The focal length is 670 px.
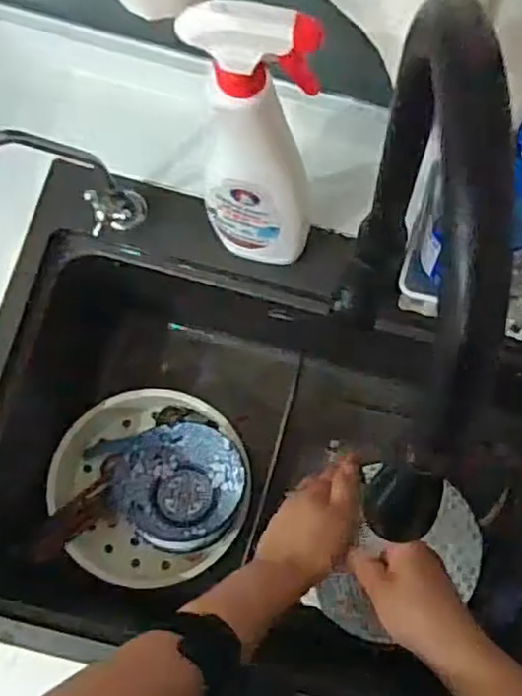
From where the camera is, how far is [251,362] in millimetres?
849

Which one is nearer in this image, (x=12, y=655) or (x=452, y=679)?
(x=452, y=679)

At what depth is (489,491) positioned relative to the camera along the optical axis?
802 mm

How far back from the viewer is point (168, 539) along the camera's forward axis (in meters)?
0.695

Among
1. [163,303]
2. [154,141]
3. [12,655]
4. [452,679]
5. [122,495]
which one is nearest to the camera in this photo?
[452,679]

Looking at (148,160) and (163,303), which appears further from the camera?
(163,303)

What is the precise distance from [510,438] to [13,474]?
56.6 centimetres

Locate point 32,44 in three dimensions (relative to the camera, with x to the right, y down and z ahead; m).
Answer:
(-0.216, -0.290, 0.727)

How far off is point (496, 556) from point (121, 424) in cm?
50.0

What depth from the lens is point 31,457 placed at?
2.442 ft

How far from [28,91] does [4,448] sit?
0.359 meters

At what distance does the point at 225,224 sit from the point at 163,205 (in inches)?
6.19

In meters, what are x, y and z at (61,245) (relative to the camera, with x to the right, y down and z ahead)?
(-0.197, -0.098, 0.729)

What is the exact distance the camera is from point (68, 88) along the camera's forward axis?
73.2cm

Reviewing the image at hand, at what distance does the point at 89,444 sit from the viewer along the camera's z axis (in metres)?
0.836

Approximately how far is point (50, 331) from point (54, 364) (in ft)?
0.127

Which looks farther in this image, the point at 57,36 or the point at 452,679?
the point at 57,36

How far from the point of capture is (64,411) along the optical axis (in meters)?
0.778

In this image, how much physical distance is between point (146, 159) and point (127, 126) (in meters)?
0.037

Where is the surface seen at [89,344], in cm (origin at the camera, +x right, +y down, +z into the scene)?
(-18.7, 0.2, 78.6)

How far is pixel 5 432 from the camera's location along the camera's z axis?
0.710 meters

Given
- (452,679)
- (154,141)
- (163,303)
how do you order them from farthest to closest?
(163,303)
(154,141)
(452,679)

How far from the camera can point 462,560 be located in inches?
28.54
